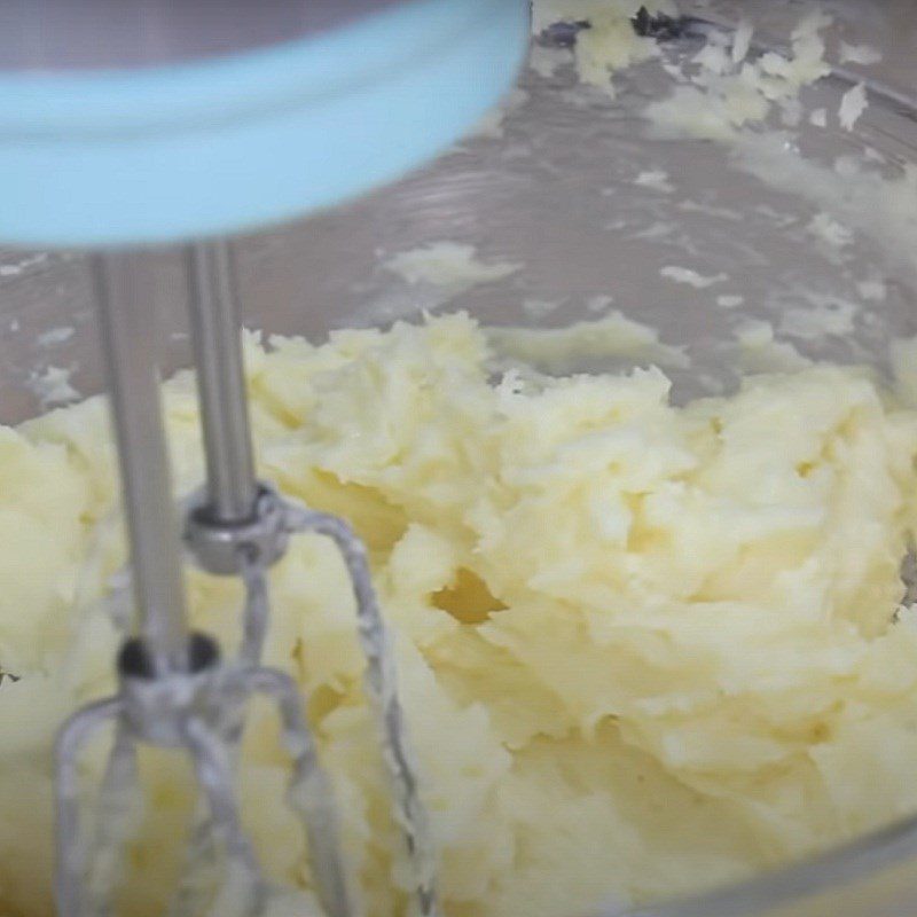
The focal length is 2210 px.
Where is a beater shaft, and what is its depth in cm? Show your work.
Position in the image: (141, 451)
Endpoints: (120, 255), (165, 671)
Size in pixels = √((165 − 120)² + (671 − 255)²) = 418 px
Physical size ≈ 6.3 cm
Depth = focal length × physical size ÷ size in pixels = 2210 × 6.3 ÷ 418 = 33.3 cm
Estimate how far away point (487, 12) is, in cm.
30.4
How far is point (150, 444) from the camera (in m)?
0.332
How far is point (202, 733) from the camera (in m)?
0.370
